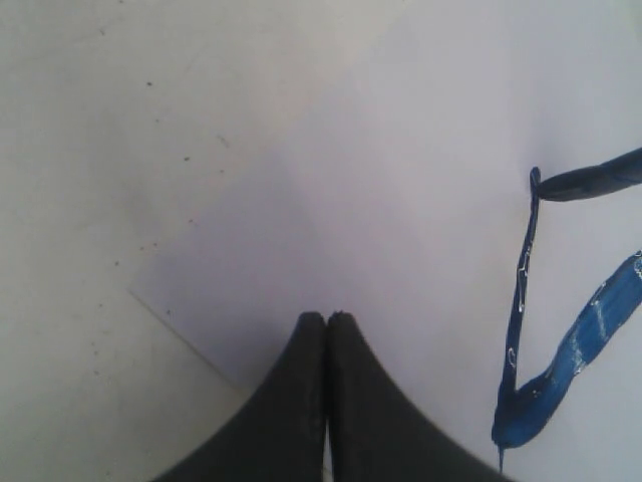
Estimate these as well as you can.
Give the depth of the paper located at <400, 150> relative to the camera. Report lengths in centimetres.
Close to 16.1 centimetres.

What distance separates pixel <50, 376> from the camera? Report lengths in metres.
Roughly 0.110 metres from the viewpoint.

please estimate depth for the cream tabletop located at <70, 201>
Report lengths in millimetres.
Estimated at 117 millimetres.

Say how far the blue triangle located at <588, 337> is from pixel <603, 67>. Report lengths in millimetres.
Close to 113 millimetres.

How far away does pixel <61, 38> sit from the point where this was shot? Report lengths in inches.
Roughly 4.8 inches.

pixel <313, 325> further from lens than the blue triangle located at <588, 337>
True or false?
False.

